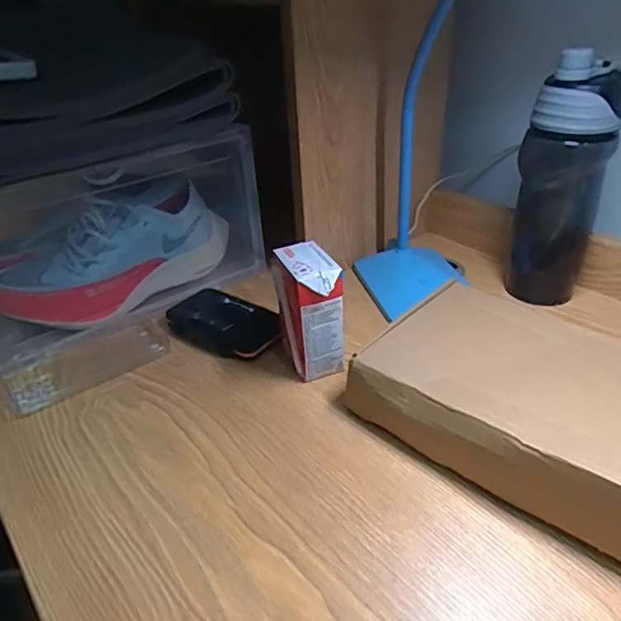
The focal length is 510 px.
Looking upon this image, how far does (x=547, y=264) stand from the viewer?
551 mm

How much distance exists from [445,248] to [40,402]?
0.485 metres

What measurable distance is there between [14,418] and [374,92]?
46.1cm

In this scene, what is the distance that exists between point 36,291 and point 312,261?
11.70 inches

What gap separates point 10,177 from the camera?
0.394m

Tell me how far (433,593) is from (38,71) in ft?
1.640

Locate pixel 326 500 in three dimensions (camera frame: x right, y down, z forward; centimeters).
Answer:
(1.1, 13.2, 35.5)

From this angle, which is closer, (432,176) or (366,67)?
(366,67)

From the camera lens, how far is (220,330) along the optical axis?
0.507m

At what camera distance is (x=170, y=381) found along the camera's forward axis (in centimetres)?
47.0

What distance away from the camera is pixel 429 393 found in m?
0.373

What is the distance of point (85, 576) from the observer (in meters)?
0.318

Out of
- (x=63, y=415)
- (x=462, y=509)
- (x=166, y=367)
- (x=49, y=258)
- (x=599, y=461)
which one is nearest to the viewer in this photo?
(x=599, y=461)

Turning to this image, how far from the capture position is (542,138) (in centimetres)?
47.5

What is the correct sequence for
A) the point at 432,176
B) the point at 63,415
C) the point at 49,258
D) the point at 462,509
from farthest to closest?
the point at 432,176 > the point at 49,258 > the point at 63,415 > the point at 462,509

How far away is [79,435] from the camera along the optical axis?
1.375ft

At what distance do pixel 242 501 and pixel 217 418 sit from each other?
0.290 feet

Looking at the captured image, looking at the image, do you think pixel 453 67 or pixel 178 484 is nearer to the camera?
pixel 178 484

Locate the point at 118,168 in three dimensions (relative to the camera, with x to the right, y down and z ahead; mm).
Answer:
(-173, -128, 461)

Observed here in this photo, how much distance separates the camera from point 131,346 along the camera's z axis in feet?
1.678

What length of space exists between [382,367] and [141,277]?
29.9 cm

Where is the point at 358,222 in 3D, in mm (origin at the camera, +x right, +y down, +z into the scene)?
(56, -103, 598)

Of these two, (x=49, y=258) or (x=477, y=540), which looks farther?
(x=49, y=258)
